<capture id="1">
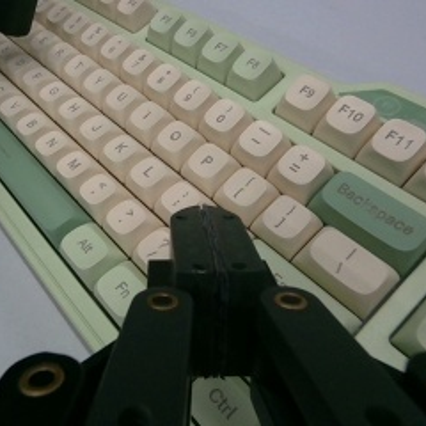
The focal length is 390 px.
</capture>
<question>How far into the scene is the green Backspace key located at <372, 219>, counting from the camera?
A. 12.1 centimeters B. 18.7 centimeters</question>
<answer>A.</answer>
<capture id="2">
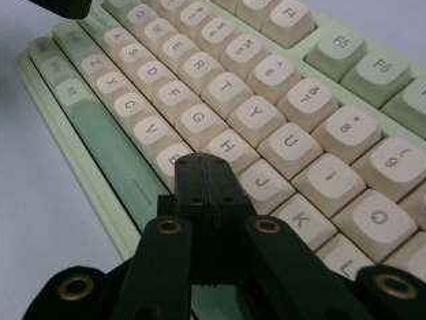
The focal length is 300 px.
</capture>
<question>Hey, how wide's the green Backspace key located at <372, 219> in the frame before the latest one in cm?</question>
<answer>1.8 centimeters</answer>
